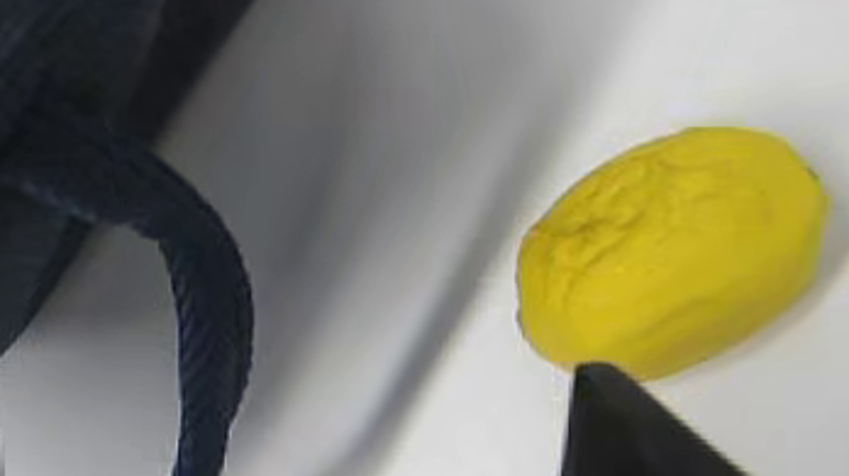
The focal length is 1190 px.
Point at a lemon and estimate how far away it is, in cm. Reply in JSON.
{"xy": [681, 245], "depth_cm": 24.4}
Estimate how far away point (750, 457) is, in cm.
27.0
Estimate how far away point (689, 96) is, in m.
0.290
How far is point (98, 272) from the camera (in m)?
0.342
